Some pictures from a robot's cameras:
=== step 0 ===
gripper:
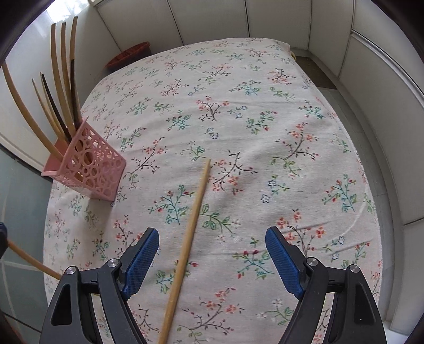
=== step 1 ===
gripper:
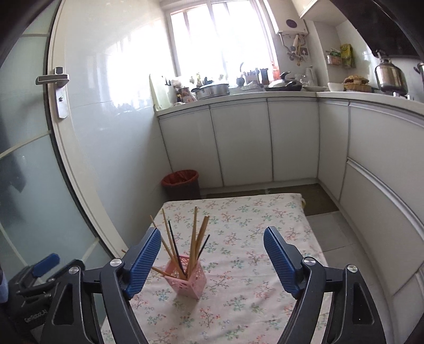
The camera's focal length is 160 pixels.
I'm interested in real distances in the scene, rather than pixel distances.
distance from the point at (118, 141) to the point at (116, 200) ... 296 millimeters
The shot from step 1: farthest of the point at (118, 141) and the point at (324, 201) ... The point at (324, 201)
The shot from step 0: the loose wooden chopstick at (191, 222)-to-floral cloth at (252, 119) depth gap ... 41 millimeters
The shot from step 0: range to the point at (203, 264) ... 149 millimeters
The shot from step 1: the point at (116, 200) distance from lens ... 662 millimeters
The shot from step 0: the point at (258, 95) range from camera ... 218 millimeters
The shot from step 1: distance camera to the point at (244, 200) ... 688 millimeters
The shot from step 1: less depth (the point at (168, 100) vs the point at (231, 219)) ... The point at (231, 219)
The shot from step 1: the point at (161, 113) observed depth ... 1064 millimeters
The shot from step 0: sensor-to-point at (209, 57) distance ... 288 millimeters
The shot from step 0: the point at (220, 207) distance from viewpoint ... 167 millimeters
